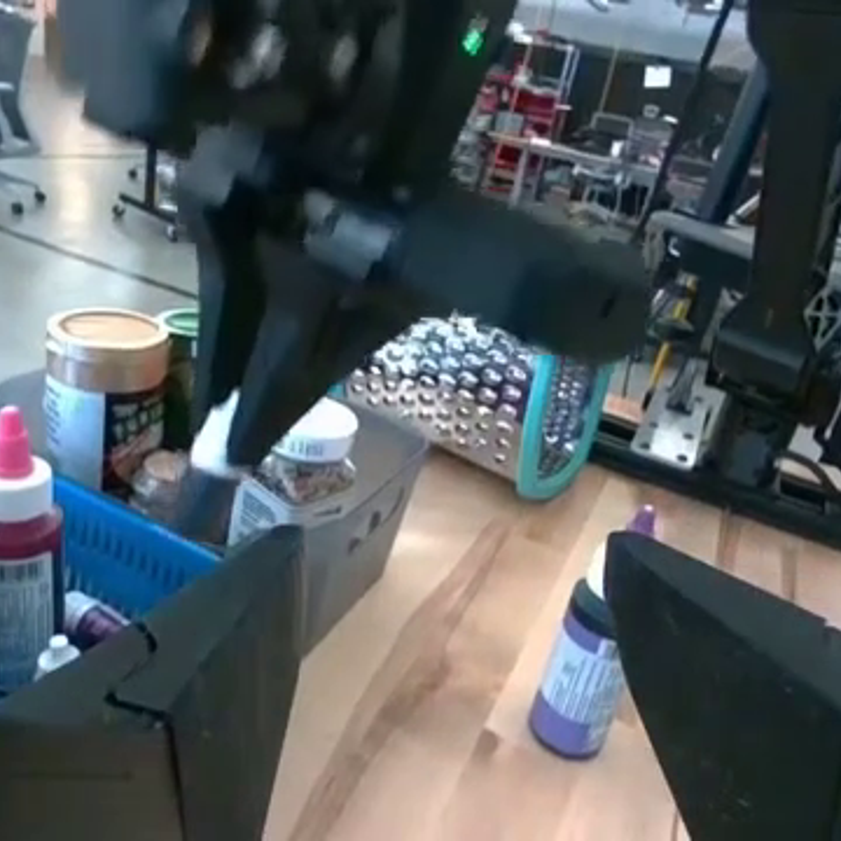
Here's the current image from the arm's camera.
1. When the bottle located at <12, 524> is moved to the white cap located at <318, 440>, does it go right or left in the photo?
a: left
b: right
b
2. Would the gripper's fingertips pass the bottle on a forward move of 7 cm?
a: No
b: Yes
a
